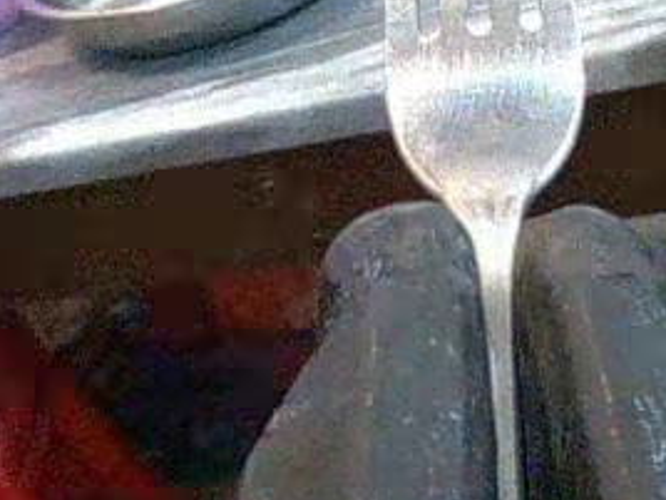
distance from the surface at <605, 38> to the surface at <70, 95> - 20.5 cm
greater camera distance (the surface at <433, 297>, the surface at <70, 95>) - the surface at <70, 95>
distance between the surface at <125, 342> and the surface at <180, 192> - 75.2 cm
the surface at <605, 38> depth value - 31.3 cm
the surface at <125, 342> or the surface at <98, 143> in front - the surface at <98, 143>
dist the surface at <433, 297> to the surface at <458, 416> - 1.4 cm
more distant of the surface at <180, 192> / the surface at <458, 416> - the surface at <180, 192>
